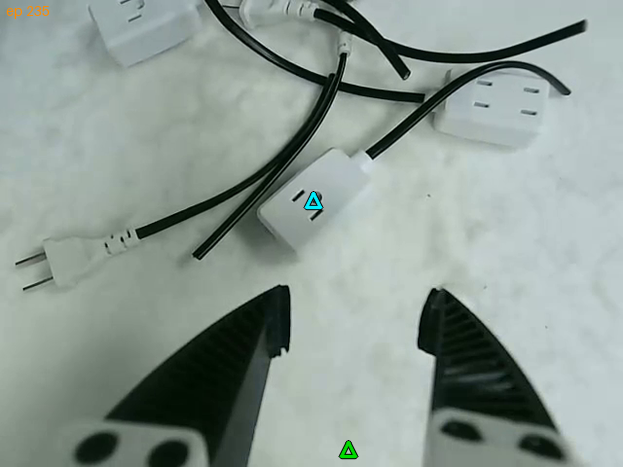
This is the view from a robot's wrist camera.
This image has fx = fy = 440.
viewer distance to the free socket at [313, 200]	19.3 cm.
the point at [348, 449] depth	19.0 cm.
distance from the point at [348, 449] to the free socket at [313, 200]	10.9 cm.
